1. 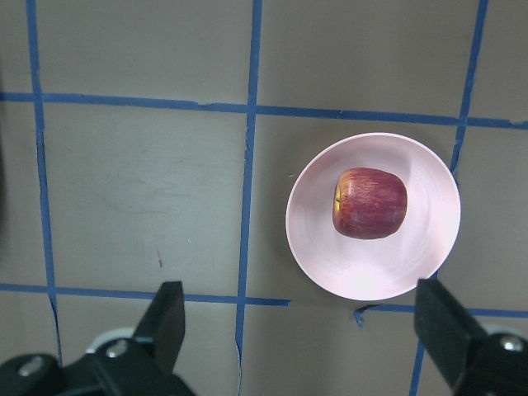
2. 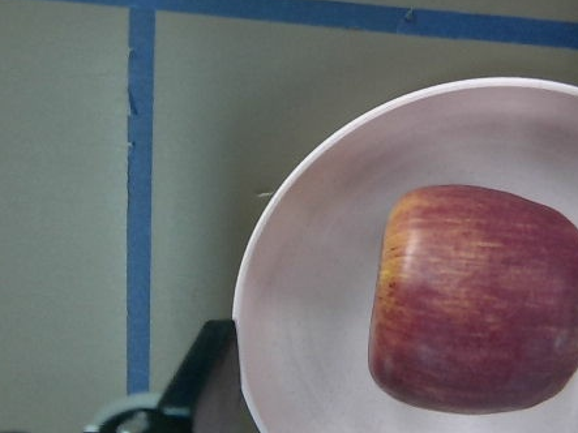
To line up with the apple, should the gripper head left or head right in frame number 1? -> right
